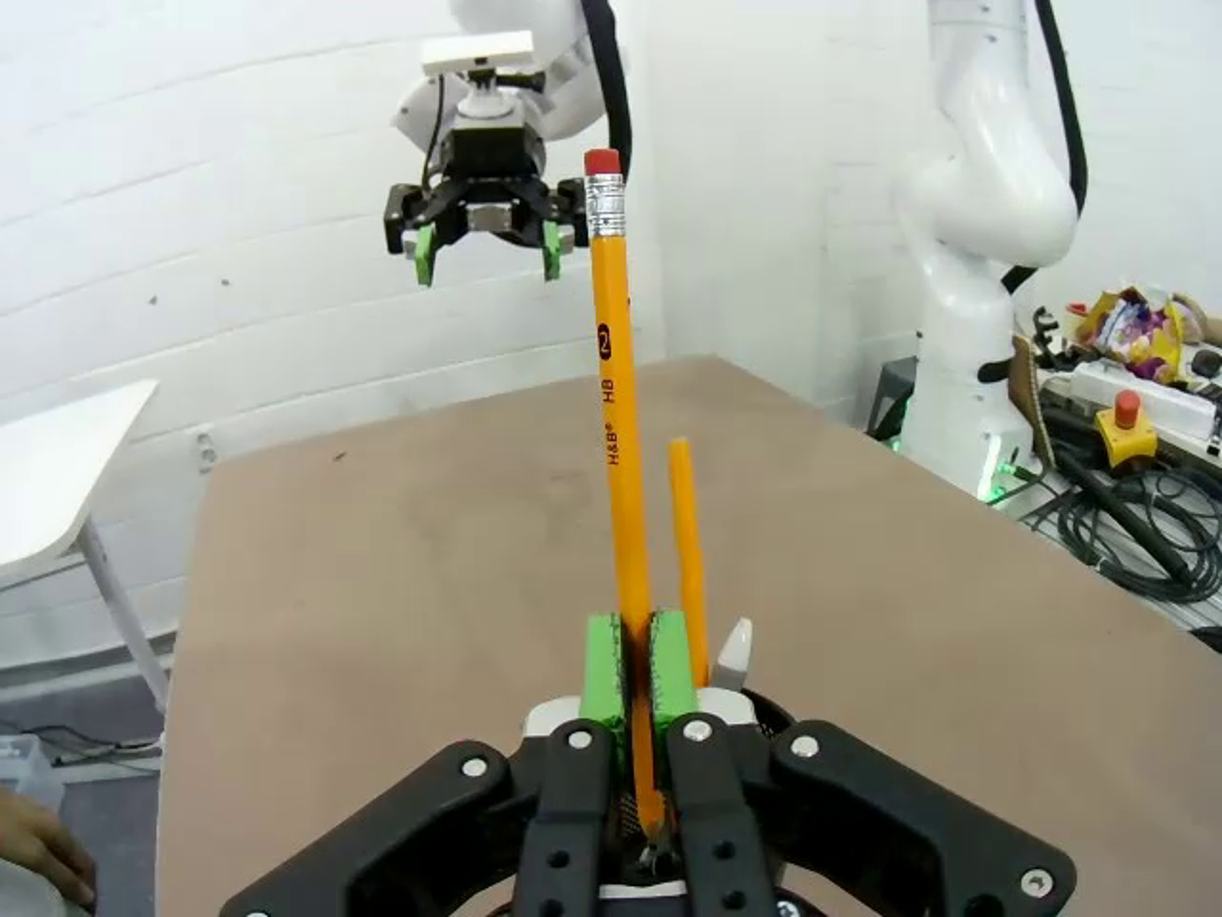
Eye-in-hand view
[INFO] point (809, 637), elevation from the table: 0.0 centimeters.
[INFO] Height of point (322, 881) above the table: 18.6 centimeters.
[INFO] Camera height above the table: 27.0 centimeters.
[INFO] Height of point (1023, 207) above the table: 21.2 centimeters.
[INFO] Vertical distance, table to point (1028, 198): 22.2 centimeters.
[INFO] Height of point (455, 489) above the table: 0.0 centimeters.
